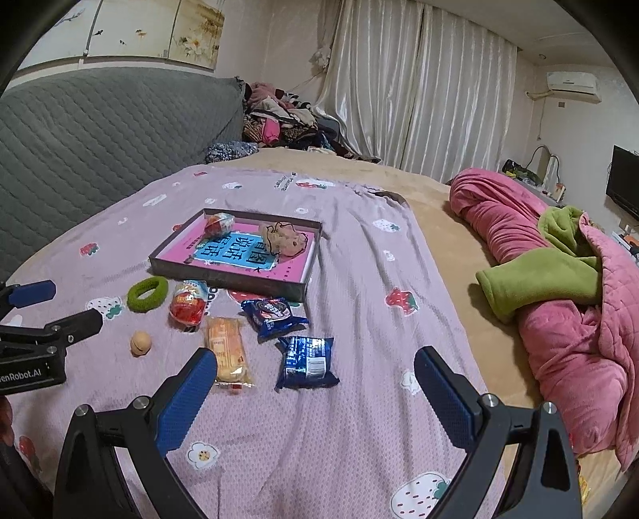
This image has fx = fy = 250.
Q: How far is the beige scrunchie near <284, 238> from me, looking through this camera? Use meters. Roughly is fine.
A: 0.46 meters
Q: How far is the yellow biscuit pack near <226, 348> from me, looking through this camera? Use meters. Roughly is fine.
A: 0.25 meters
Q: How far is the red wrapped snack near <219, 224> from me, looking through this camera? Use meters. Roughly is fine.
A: 0.48 meters
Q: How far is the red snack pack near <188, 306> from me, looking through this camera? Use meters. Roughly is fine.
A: 0.29 meters
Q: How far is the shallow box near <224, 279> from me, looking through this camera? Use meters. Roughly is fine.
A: 0.38 meters
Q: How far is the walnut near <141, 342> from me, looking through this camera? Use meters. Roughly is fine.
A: 0.25 meters
